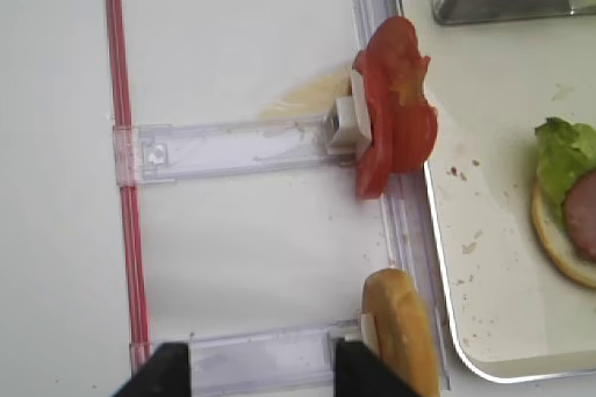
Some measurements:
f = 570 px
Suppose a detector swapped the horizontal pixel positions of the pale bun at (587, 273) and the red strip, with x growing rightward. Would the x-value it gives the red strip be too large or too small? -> too large
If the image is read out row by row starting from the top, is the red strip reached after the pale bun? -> no
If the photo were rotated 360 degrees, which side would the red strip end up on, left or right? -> left
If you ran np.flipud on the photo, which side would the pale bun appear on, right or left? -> right
